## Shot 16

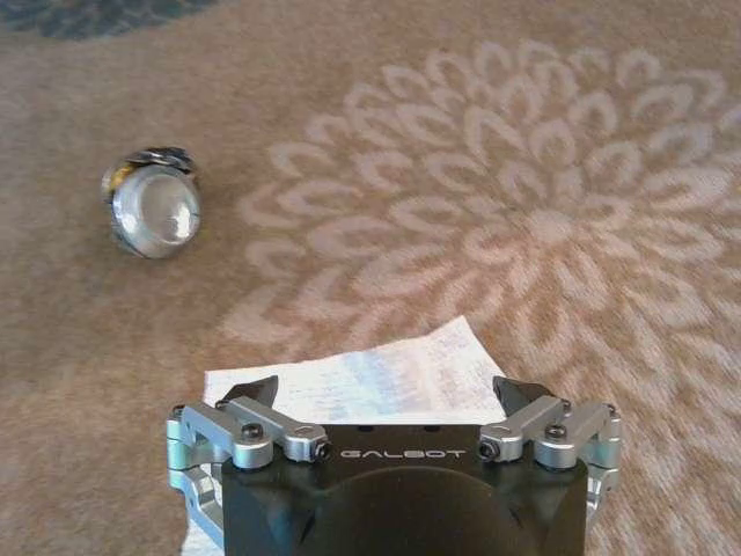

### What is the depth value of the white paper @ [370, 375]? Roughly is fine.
27 centimetres

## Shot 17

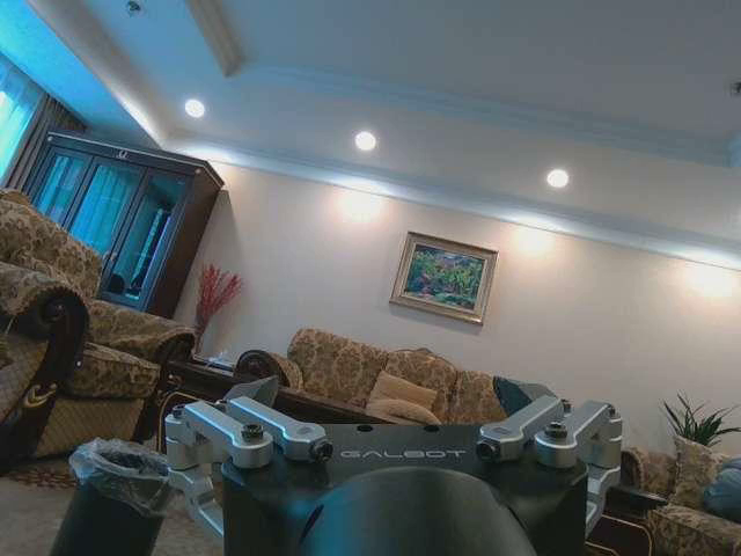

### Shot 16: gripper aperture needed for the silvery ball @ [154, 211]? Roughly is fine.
6 centimetres

